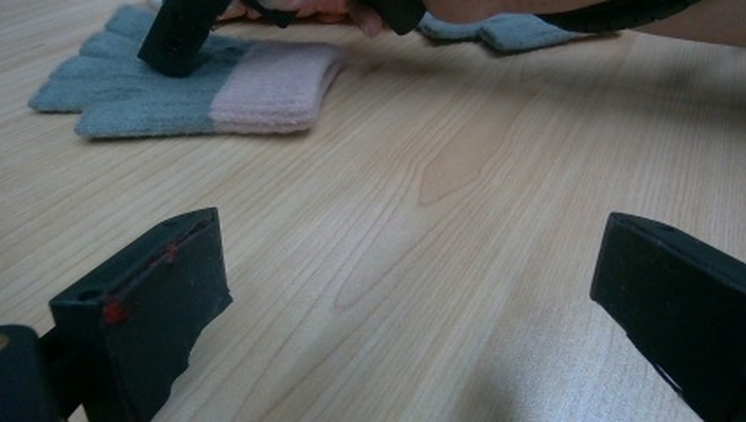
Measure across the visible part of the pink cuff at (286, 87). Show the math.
Physical size ≈ 5.6 cm
Edges: (220, 87), (328, 87)
Apparent size = 328 - 220 = 108 px
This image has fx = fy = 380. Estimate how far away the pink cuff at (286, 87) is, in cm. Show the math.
Depth = focal length × physical size / apparent size = 380 × 5.6 / 108 = 19.7 cm
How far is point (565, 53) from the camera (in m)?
0.265
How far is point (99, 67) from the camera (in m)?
0.217
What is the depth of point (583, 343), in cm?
12.4
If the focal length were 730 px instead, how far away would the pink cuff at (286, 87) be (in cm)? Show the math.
Depth = focal length × physical size / apparent size = 730 × 5.6 / 108 = 37.9 cm
